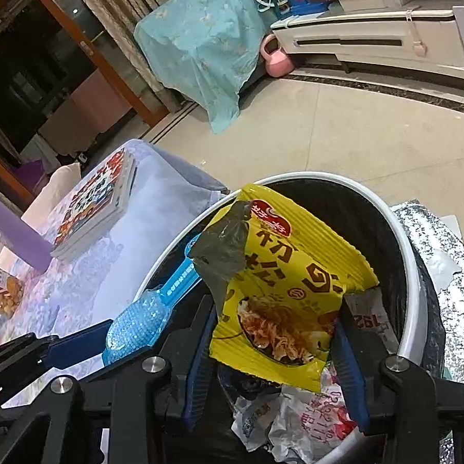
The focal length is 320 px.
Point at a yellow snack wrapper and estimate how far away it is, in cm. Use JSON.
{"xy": [281, 272], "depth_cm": 9.0}
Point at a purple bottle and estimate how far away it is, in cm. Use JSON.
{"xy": [34, 251], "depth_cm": 46.3}
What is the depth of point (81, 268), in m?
0.380
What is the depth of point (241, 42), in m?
1.576
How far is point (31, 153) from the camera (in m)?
2.921
